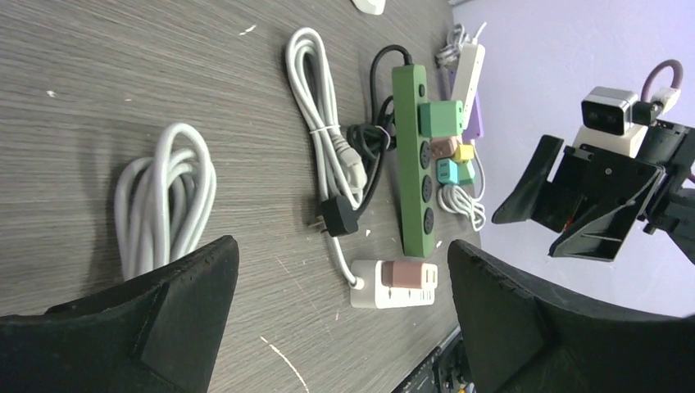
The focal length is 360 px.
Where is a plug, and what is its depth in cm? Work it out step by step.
Pixel: (338, 214)
Endpoints: (333, 198), (345, 234)
Size in pixels = sqrt((345 - 333)^2 + (234 - 198)^2) = 38 px
Actual size: about 3.3 cm
Distance from the camera = focal length * actual size / size in pixels = 360 * 3.3 / 38 = 31.3 cm
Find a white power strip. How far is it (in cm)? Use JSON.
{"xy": [377, 296], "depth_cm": 35.5}
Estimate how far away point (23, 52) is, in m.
0.17
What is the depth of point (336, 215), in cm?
30.4
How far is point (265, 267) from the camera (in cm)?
27.9
